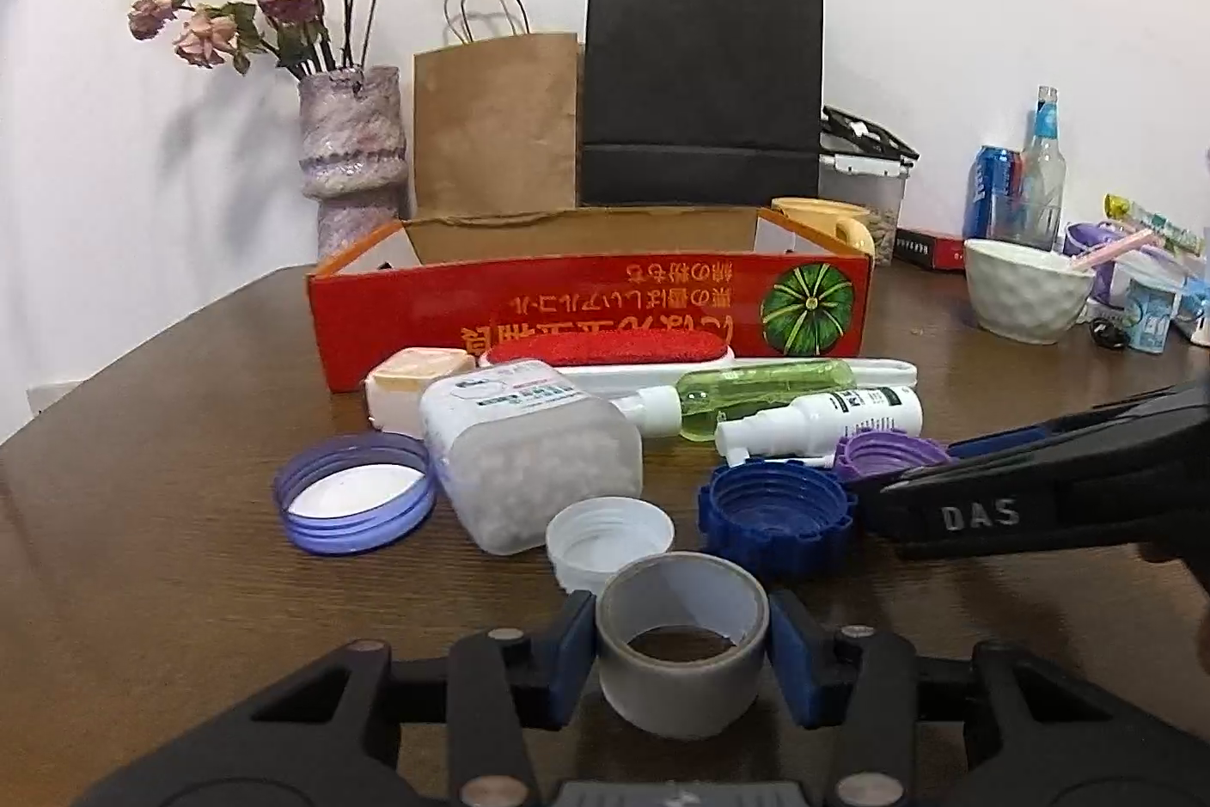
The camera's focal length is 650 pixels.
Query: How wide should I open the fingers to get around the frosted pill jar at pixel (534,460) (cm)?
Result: 6.7 centimetres.
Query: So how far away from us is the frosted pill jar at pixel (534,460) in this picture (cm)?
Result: 20.8 centimetres.
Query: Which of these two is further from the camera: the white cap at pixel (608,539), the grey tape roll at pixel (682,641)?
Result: The white cap.
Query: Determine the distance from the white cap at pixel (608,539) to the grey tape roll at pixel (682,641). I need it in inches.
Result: 1.9 inches.
